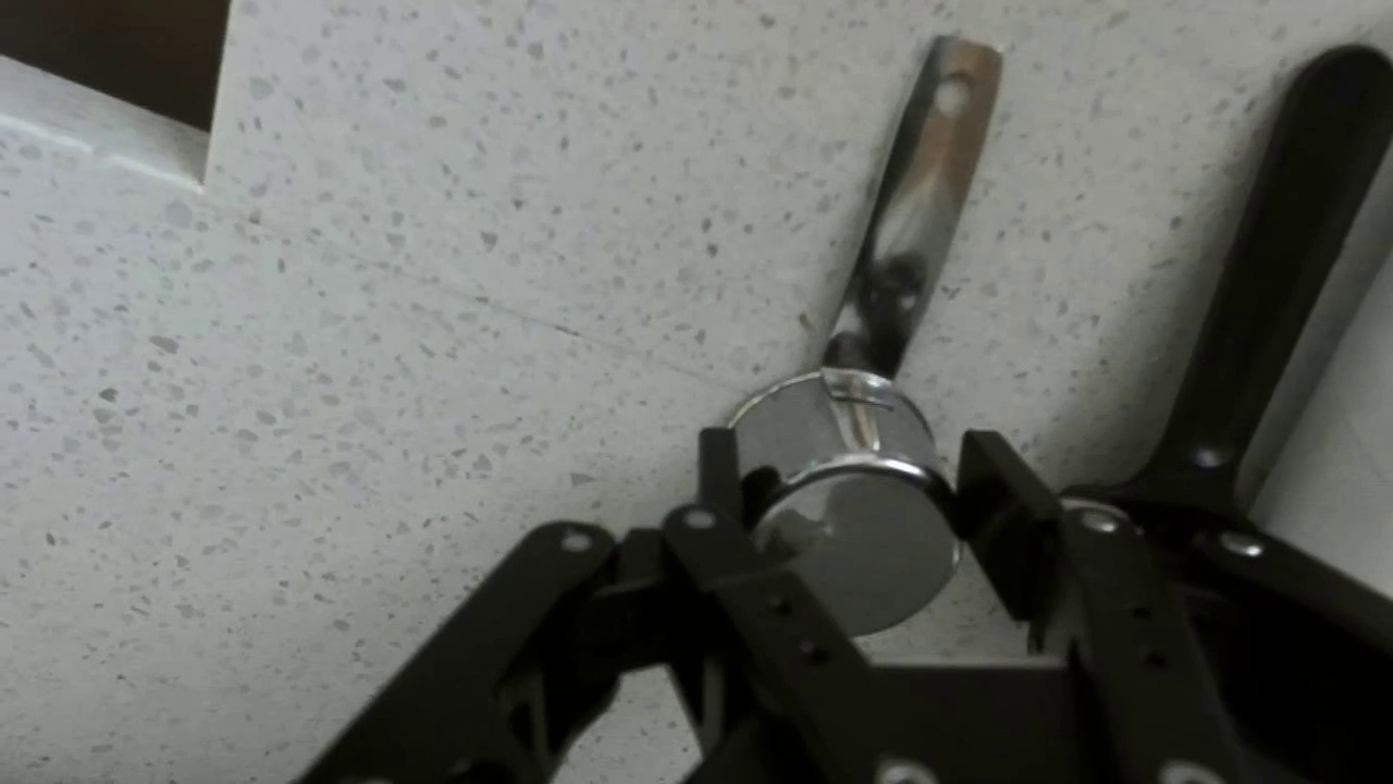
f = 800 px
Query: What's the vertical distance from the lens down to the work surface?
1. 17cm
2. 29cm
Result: 1. 17cm
